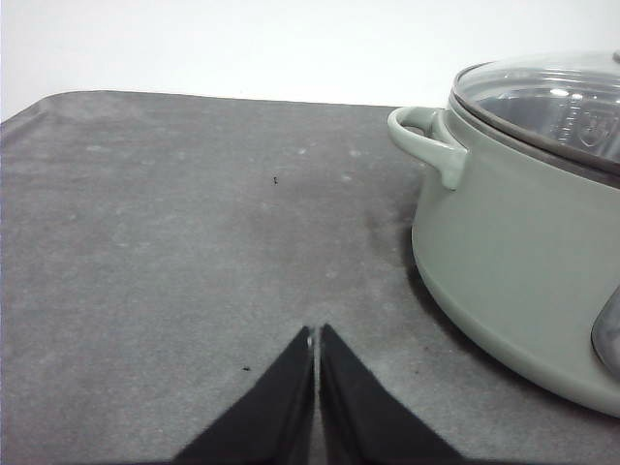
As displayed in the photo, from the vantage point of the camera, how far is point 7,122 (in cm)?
56.0

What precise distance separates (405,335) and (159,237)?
0.215 m

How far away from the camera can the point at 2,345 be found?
26.2 centimetres

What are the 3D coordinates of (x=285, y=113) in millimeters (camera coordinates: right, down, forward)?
(-56, -178, 664)

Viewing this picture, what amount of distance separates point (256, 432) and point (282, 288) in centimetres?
26.2

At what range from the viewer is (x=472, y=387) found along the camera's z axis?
0.845 feet

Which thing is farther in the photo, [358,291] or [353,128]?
[353,128]

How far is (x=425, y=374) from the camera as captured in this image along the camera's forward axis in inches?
10.37

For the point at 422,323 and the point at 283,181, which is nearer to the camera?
the point at 422,323

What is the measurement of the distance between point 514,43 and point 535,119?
0.437 m

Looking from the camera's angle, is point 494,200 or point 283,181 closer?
point 494,200

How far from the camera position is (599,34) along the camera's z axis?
690mm

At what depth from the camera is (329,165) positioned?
515mm

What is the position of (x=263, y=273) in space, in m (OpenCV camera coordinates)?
(-0.045, 0.032, 0.336)

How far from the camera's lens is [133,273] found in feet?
1.068

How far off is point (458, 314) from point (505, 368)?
0.047 meters

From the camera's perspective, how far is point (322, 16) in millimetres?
655

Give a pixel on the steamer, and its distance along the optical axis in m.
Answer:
(504, 243), 0.223 m
